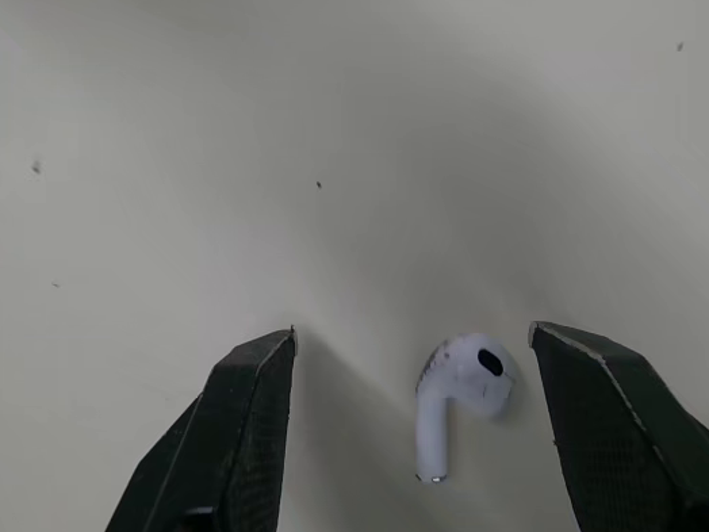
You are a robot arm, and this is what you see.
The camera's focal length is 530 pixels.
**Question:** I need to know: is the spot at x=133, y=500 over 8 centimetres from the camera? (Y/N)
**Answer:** N

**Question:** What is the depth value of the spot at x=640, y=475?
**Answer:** 0.062 metres

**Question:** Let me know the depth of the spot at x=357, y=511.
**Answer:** 0.100 metres

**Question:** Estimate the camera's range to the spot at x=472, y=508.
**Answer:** 0.099 metres

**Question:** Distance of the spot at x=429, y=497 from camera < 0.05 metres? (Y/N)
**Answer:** N

